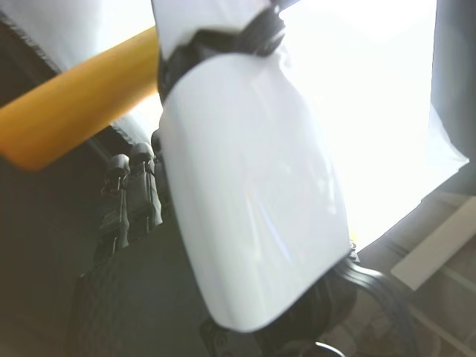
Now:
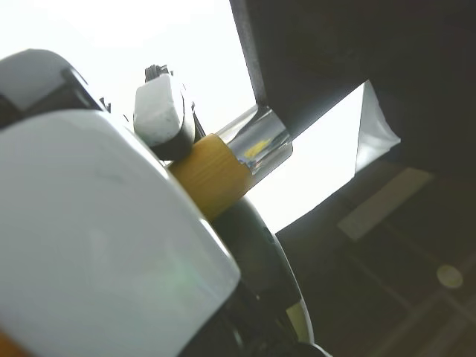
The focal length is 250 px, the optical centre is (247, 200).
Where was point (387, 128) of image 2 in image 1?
[453, 148]
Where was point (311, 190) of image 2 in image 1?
[379, 216]
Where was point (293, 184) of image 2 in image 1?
[362, 207]
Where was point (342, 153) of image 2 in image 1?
[409, 176]
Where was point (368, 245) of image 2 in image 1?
[429, 295]
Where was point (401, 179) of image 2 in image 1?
[455, 220]
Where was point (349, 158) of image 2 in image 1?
[415, 181]
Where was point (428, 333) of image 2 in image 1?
out of view
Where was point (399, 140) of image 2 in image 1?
[467, 161]
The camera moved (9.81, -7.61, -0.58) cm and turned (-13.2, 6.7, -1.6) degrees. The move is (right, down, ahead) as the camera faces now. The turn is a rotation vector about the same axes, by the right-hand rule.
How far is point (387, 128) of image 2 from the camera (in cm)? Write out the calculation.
In image 1: (453, 148)
Lens distortion: too large to triangulate
Estimated depth ≈ 64.0 cm
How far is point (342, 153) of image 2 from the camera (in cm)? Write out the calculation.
In image 1: (409, 176)
Lens distortion: too large to triangulate
Estimated depth ≈ 64.8 cm
